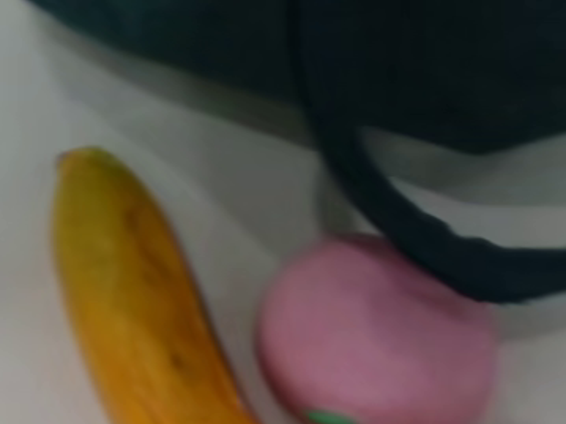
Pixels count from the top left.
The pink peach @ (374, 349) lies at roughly 0.284 m from the camera.
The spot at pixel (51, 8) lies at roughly 0.328 m from the camera.
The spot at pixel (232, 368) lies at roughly 0.318 m from the camera.
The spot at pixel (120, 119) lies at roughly 0.334 m from the camera.
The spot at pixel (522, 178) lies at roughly 0.358 m from the camera.
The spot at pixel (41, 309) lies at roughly 0.314 m from the camera.
